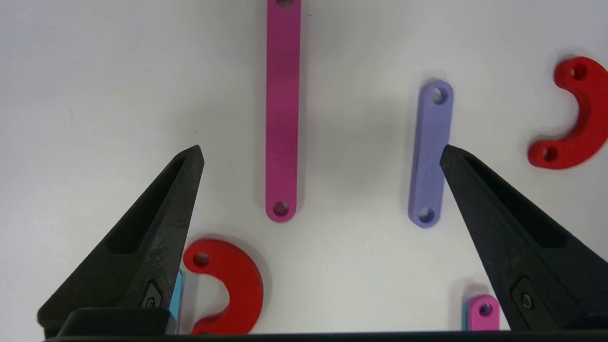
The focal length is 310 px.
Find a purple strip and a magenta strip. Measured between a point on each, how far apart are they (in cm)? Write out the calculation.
Purple strip: pixel (432, 151), depth: about 18.1 cm
Magenta strip: pixel (282, 109), depth: about 16.9 cm
Gap across the image: about 9.1 cm
Depth gap = 18.1 - 16.9 = 1.2 cm
Distance = sqrt(gap across the image^2 + depth gap^2) = sqrt(9.1^2 + 1.2^2) = 9.2 cm
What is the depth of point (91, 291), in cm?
6.5
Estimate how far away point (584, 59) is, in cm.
18.1
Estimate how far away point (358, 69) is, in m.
0.179
